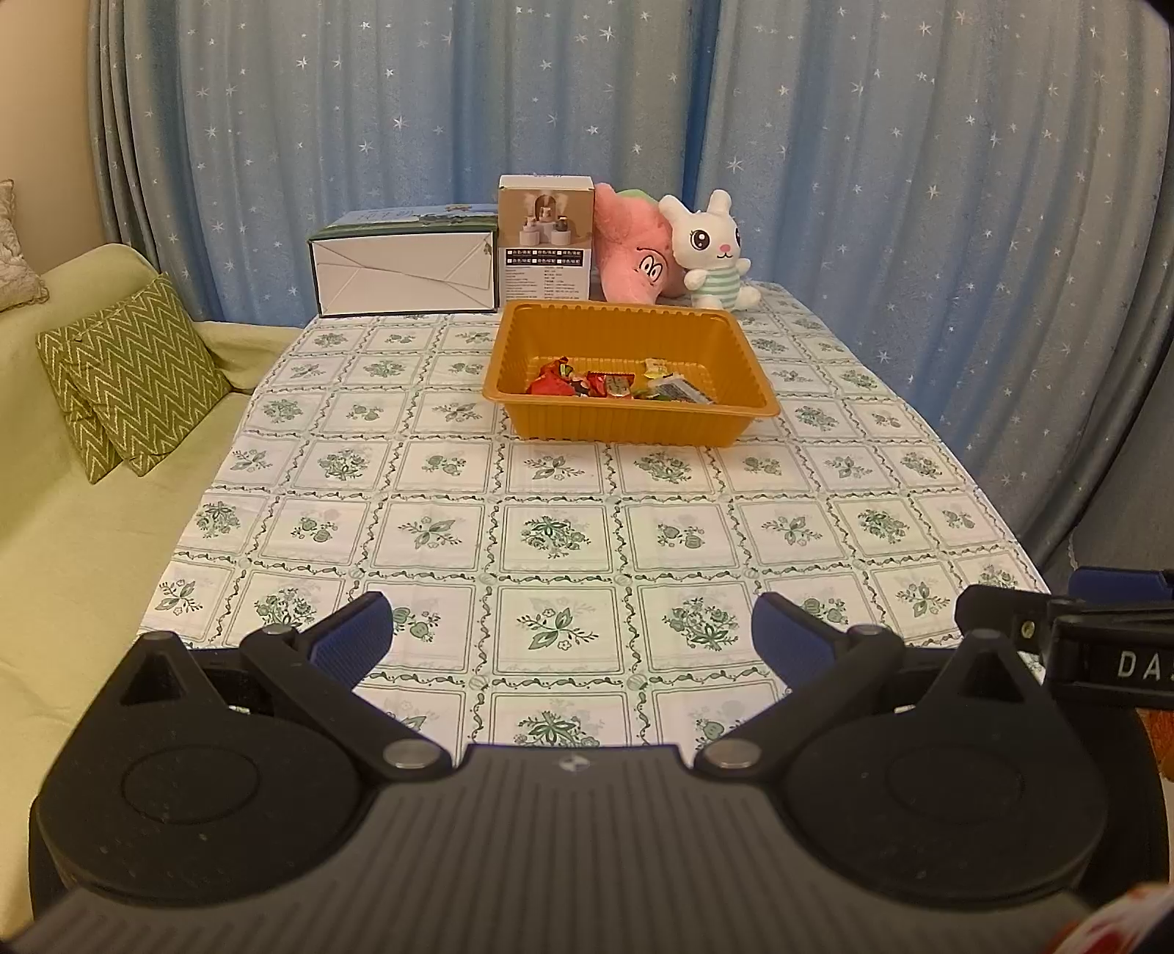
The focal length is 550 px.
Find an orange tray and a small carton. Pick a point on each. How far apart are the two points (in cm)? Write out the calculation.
Orange tray: pixel (703, 346), depth ≈ 64.6 cm
Small carton: pixel (544, 213), depth ≈ 70.8 cm
Difference in the image plane ≈ 28.5 cm
Depth difference = 70.8 − 64.6 = 6.2 cm
Total distance = √(difference in the image plane² + depth difference²) = √(28.5² + 6.2²) = 29.2 cm
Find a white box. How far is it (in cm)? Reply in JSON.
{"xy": [430, 256], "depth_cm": 71.2}
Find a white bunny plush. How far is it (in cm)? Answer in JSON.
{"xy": [706, 243], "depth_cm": 72.1}
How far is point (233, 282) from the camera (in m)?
1.20
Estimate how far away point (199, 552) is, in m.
0.39
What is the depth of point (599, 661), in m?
0.35
